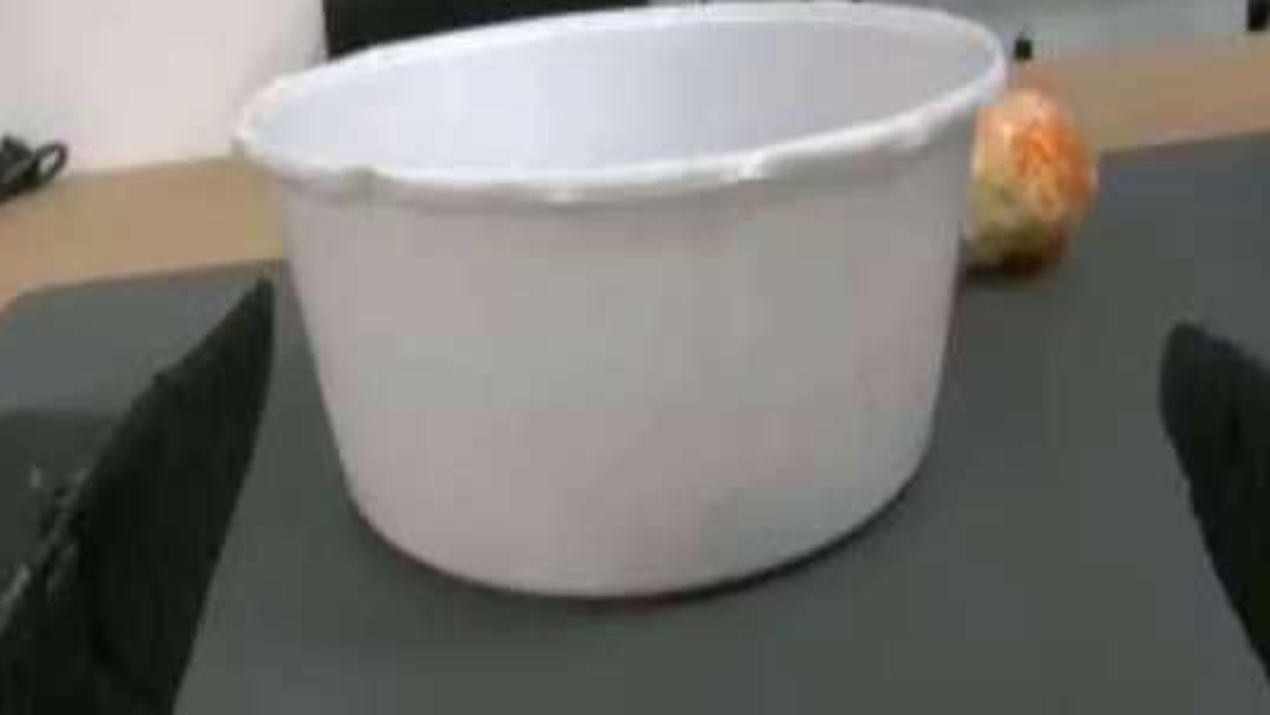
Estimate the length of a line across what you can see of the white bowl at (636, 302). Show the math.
Real size ≈ 17.5 cm
Endpoints: (312, 339), (954, 267)
Apparent size = √((954 - 312)² + (339 - 267)²) = 646 px
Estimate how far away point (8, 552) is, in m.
0.086
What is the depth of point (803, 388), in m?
0.292
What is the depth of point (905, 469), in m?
0.340
